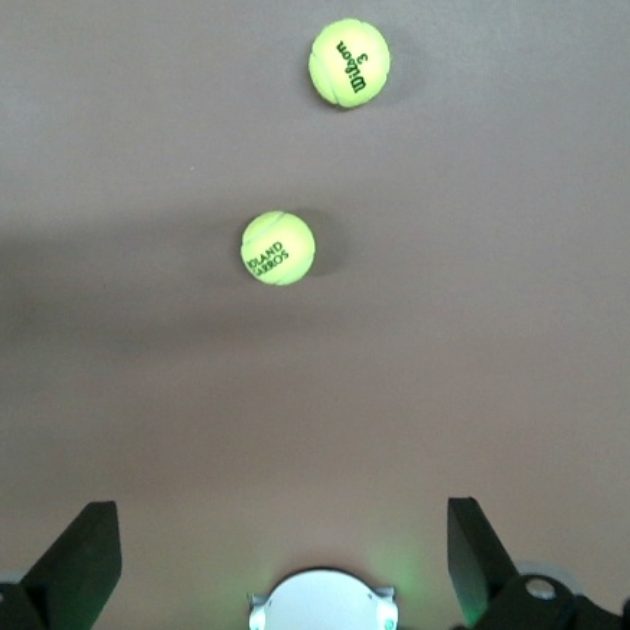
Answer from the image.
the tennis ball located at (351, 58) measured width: 6.5 centimetres
